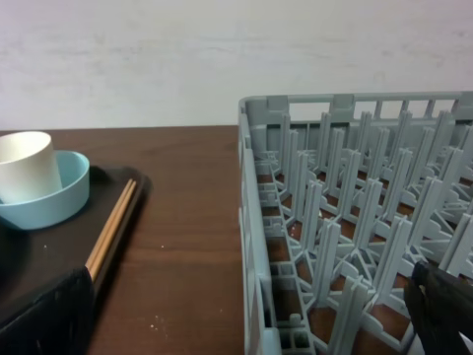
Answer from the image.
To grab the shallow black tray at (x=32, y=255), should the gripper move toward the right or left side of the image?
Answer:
left
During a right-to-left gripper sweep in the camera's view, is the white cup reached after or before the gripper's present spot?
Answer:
after
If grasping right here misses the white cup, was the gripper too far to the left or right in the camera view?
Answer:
right
